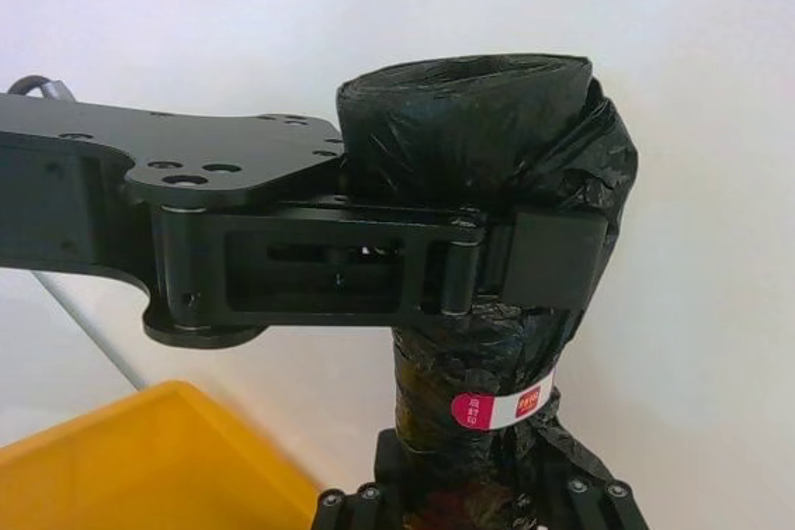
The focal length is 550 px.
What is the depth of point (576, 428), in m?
0.23
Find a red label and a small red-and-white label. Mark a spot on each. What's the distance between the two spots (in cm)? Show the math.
Red label: at (528, 401), depth ~ 14.3 cm
Small red-and-white label: at (479, 412), depth ~ 14.0 cm
Difference in the image plane ~ 1.3 cm
Depth difference = 14.3 - 14.0 = 0.3 cm
Distance = sqrt(difference in the image plane**2 + depth difference**2) = sqrt(1.3**2 + 0.3**2) = 1.3 cm
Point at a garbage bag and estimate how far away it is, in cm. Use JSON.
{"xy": [492, 134], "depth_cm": 10.7}
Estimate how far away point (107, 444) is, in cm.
33.0
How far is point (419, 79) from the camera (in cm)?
12.1
